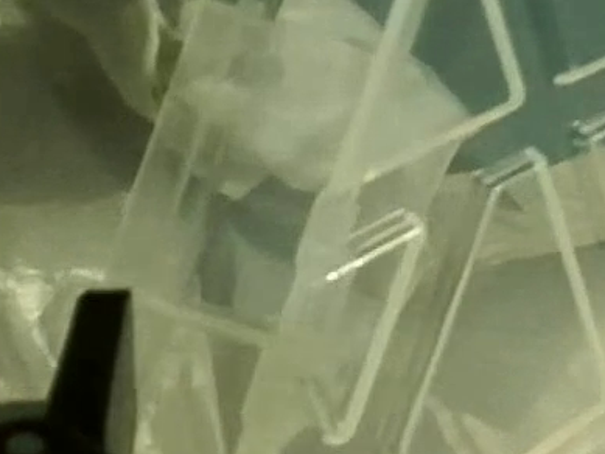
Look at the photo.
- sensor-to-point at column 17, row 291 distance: 9 inches
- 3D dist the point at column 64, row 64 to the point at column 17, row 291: 2 inches
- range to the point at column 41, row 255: 9 inches
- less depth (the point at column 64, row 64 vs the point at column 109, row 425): the point at column 109, row 425
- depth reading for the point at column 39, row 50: 9 inches
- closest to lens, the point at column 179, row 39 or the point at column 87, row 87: the point at column 179, row 39
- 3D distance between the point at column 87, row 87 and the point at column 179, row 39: 2 inches
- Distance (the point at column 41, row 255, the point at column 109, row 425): 4 inches
